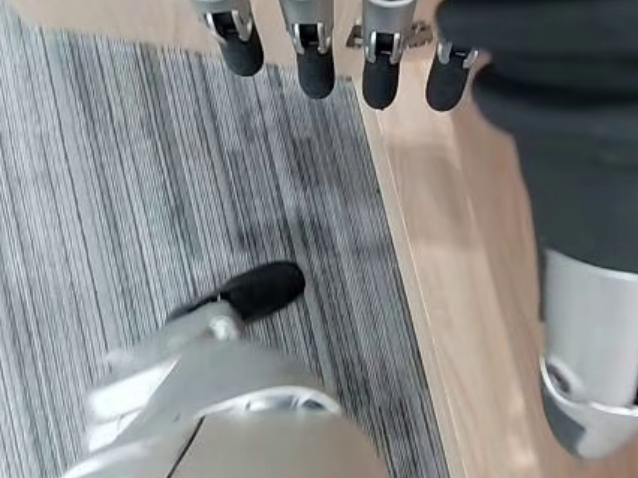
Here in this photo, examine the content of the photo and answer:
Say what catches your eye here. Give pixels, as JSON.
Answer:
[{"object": "grey striped carpet", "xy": [9, 210]}]

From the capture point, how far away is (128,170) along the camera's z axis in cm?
65.1

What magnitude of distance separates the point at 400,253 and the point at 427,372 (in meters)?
0.176

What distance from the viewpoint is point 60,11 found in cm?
58.6

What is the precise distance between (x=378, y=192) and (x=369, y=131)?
0.307ft

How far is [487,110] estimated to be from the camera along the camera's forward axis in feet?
0.219

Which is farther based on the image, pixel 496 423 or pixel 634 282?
pixel 496 423

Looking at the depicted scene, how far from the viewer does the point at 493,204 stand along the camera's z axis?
2.195ft

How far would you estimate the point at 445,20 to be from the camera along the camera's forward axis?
0.065 m

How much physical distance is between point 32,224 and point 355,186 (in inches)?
17.01

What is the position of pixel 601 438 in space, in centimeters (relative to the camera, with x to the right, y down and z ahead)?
(5.1, 3.6, 8.4)

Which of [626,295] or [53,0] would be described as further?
[53,0]

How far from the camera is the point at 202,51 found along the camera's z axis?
66.0 cm

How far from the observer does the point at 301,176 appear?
692 millimetres

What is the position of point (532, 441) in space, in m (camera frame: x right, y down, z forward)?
(0.297, 0.280, 0.649)

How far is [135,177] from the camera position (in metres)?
0.652

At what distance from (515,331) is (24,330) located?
645 mm

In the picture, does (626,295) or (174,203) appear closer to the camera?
(626,295)
